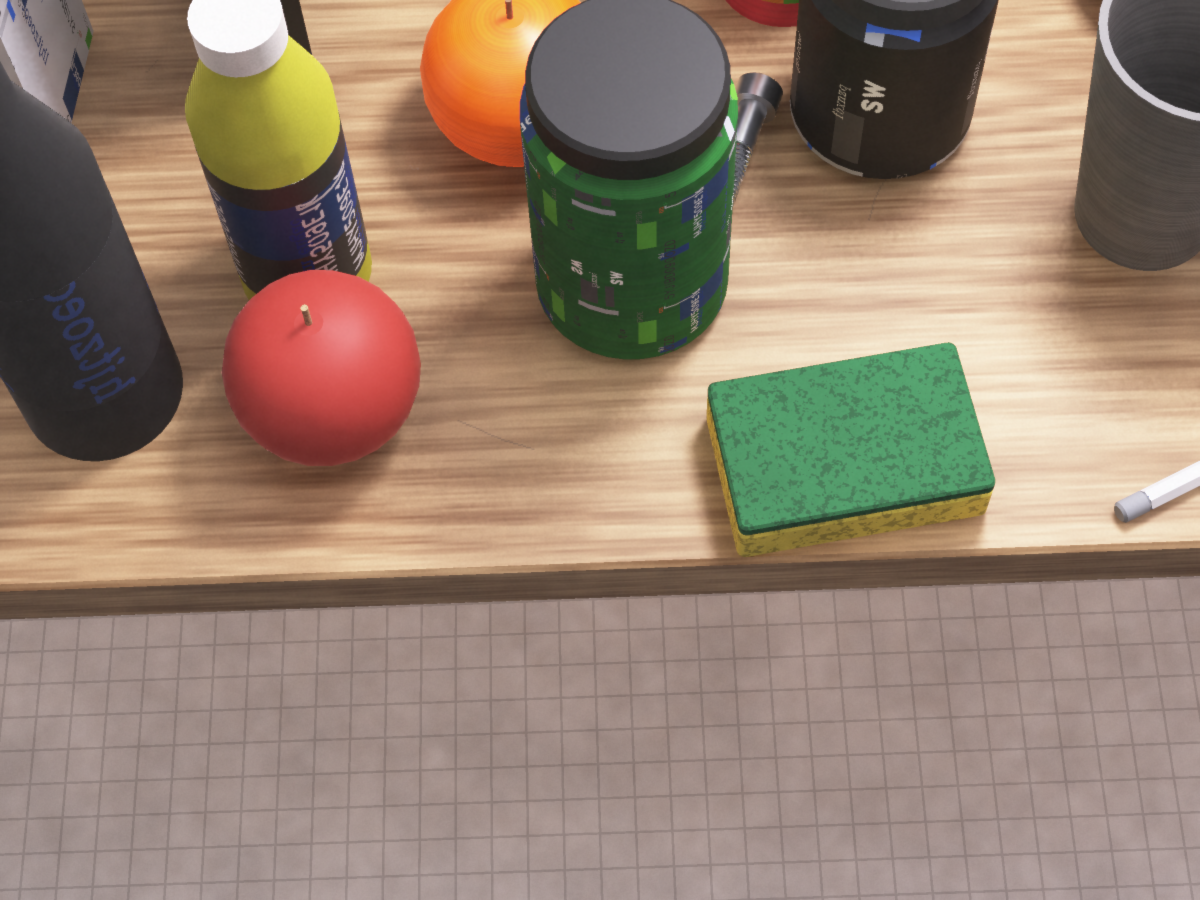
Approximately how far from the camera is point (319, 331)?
0.730 metres

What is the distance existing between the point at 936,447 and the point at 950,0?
155 millimetres

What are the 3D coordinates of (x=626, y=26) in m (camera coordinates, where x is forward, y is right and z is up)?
(0.700, 0.009, 0.139)

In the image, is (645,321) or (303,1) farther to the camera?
(303,1)

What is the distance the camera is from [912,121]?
2.589 feet

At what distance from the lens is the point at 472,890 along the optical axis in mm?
1351

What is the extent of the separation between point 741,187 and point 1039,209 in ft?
0.377

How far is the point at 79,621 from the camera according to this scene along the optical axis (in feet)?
4.723

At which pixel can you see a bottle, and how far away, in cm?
(271,146), 70.6 cm

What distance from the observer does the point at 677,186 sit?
0.694m

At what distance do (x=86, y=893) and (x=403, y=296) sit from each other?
0.690 meters

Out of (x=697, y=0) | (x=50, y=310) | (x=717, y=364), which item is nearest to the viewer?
(x=50, y=310)

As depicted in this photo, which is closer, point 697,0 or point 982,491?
point 982,491

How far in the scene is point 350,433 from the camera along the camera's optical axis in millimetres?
738

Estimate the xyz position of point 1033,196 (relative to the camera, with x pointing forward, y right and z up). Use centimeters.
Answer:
(82.4, 16.7, 9.8)

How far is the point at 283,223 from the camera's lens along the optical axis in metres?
0.743

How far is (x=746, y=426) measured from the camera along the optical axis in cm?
75.4

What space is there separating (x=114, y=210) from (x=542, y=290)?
0.164 m
